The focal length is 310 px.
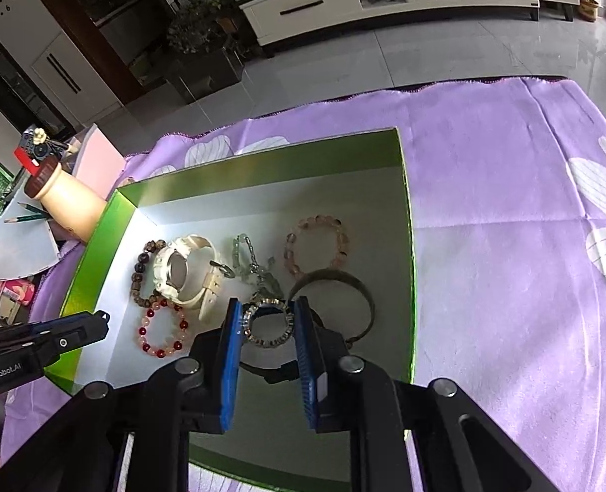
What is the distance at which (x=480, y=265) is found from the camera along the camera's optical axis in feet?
0.628

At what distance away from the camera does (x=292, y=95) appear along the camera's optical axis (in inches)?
47.87

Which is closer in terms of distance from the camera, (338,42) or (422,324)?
(422,324)

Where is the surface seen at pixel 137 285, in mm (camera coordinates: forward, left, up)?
(284, 170, -43)

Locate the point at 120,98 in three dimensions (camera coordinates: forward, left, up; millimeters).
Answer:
(2066, 1538, 1259)

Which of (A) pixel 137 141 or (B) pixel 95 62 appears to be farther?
(B) pixel 95 62

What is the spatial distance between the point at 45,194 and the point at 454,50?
1.493 metres

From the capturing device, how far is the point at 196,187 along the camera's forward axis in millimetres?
258

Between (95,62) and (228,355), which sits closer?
(228,355)

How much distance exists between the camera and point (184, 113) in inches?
60.19

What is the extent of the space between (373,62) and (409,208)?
1302 millimetres

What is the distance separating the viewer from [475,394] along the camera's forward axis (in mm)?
151

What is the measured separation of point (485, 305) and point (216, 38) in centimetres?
185.7

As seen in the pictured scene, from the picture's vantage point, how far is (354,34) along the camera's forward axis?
4.472 ft

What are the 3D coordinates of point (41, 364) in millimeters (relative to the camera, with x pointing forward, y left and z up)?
(113, 139, -68)

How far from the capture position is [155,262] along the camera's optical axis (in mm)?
236

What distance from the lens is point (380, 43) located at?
1.228 metres

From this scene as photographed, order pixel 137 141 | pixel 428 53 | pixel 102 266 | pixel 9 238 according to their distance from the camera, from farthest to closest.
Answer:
pixel 137 141
pixel 428 53
pixel 9 238
pixel 102 266

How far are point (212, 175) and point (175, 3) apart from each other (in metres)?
1.983

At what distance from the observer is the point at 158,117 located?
64.85 inches

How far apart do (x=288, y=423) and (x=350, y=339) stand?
70 mm

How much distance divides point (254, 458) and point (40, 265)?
394mm

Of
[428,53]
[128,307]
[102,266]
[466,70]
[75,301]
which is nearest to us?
[75,301]
